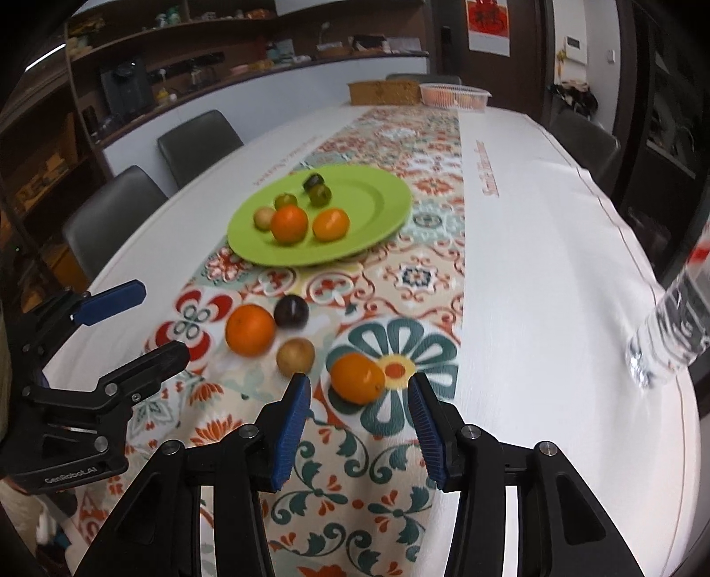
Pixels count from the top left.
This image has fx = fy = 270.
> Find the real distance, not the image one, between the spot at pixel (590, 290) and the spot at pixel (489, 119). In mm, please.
736
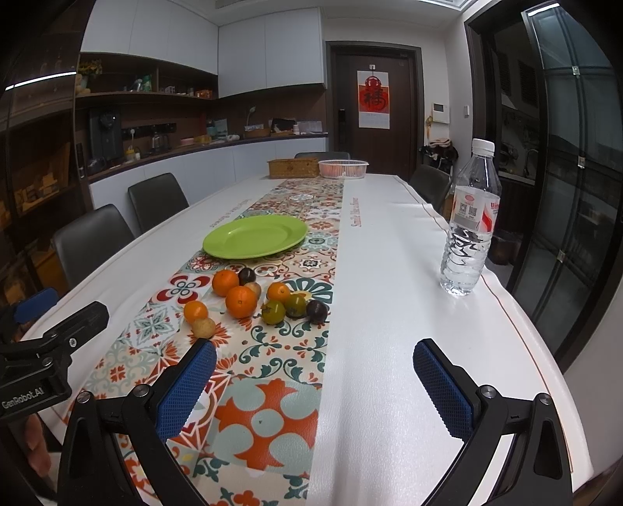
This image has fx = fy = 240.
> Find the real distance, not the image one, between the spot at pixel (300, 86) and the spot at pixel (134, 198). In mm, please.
1709
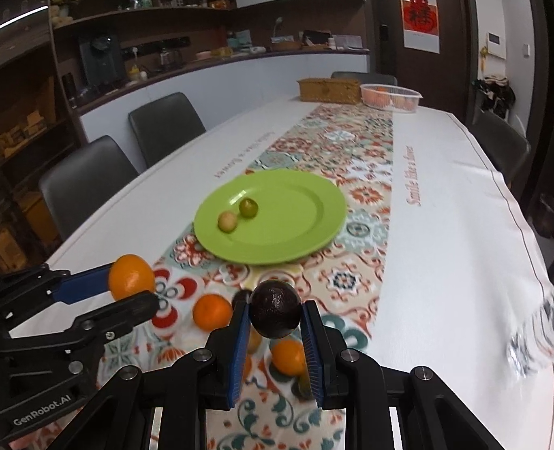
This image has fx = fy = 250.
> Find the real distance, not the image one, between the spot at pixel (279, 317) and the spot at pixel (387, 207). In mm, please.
315
